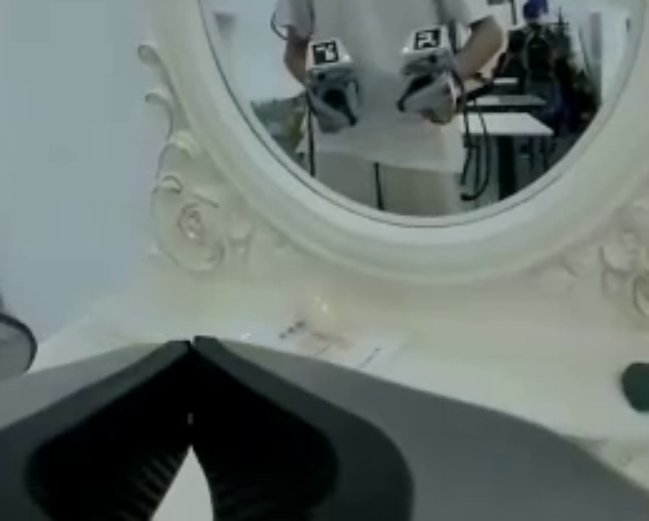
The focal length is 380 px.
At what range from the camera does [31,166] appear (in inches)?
22.74

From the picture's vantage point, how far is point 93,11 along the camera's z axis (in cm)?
39.6

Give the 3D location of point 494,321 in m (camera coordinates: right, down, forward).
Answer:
(0.176, 0.067, 0.412)

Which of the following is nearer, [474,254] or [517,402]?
[517,402]

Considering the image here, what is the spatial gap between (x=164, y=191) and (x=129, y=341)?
194 mm

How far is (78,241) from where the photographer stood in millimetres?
617

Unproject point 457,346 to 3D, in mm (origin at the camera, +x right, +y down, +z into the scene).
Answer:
(130, 86, 394)

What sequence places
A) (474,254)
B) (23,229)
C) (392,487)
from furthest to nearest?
(23,229) → (474,254) → (392,487)

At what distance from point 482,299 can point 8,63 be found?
0.857m

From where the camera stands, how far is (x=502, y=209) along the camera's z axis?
37.8cm

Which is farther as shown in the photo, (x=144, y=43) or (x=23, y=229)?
(x=23, y=229)

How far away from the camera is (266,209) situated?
41.3cm

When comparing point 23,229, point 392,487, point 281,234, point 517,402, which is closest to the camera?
point 392,487

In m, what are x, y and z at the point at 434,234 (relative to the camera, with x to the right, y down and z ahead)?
(0.110, -0.024, 0.392)

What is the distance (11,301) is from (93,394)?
1103 millimetres

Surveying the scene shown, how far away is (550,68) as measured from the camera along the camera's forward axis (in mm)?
325

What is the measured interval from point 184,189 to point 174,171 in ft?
0.086

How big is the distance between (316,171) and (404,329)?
19.1 centimetres

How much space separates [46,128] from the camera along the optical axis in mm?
525

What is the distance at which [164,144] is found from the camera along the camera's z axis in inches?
16.76

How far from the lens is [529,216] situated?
1.156ft

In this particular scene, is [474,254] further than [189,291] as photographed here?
No

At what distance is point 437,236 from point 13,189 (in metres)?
0.816
